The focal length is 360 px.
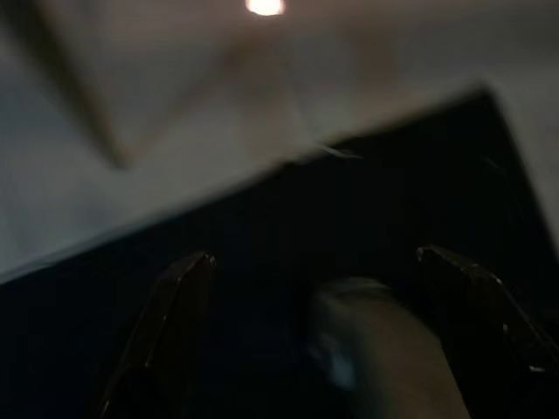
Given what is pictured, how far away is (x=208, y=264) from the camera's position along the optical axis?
10.4cm

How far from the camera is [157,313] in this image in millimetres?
76

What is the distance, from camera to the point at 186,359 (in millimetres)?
81

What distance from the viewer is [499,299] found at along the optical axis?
7.8 centimetres

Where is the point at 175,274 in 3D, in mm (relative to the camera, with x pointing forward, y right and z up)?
(90, -27, -16)

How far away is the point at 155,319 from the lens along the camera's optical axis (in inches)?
2.93

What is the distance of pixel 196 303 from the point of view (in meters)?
0.090

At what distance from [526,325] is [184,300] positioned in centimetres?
7.4

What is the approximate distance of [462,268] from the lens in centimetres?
8.8

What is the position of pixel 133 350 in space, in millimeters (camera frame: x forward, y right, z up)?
(69, -29, -27)

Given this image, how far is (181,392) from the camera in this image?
7.9 centimetres

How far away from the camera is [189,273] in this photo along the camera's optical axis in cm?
8.9

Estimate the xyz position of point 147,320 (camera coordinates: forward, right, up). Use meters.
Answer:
(0.074, -0.029, -0.023)
